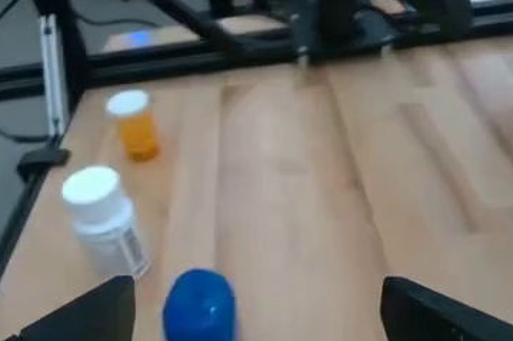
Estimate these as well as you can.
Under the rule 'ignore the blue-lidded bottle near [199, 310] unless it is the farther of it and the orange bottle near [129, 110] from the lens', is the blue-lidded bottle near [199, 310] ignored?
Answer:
yes
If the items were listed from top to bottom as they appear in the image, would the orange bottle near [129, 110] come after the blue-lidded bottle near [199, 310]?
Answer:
no
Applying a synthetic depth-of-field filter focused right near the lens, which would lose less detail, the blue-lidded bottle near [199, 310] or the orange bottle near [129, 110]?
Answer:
the blue-lidded bottle
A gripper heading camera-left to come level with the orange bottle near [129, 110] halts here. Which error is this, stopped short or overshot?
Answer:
stopped short
